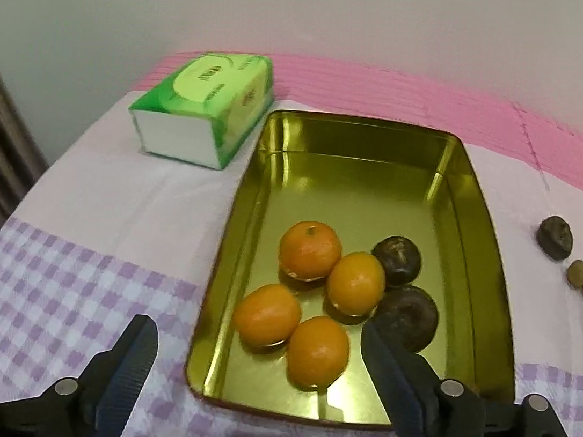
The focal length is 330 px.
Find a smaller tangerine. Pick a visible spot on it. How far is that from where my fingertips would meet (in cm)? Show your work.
Where the fingertips would meet: at (257, 317), depth ≈ 13.1 cm
Smaller tangerine: at (308, 252), depth ≈ 20.5 cm
Ahead = object depth - fingertip depth = 20.5 - 13.1 = 7.4 cm
Right of the fingertips ≈ 3.2 cm
Down from the fingertips ≈ -2.2 cm
Distance = √(ahead² + right² + down²) = √(7.4² + 3.2² + (-2.2)²) = 8.4 cm
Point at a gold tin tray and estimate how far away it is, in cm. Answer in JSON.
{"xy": [374, 180], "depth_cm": 28.2}
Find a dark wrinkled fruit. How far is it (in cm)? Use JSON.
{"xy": [407, 313], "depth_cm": 17.8}
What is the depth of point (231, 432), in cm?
16.9
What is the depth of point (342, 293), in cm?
19.2
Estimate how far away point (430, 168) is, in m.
0.283
